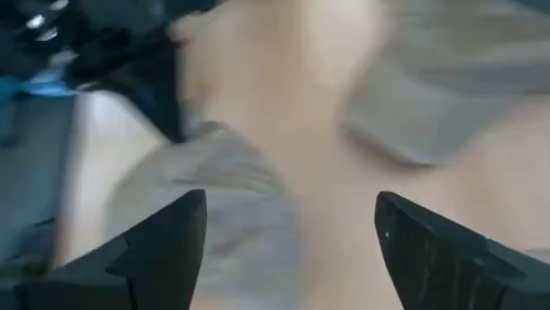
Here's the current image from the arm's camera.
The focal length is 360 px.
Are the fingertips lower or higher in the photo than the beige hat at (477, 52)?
Lower.
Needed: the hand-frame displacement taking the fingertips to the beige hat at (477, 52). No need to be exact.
0.19m to the right, 0.03m up and 0.25m forward.
